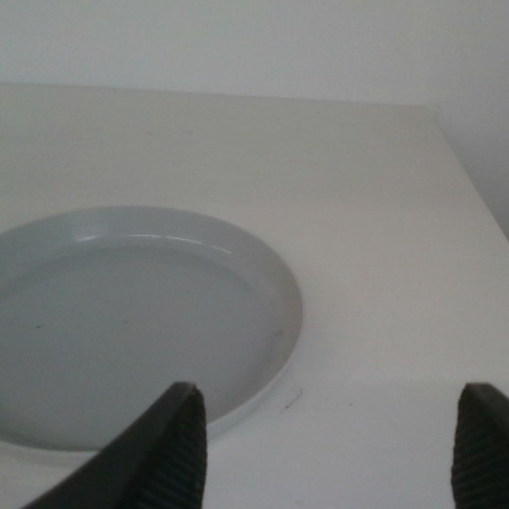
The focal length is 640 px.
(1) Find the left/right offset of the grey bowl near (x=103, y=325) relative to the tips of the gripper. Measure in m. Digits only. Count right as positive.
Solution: -0.110
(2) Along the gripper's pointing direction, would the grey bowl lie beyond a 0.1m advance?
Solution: Yes.
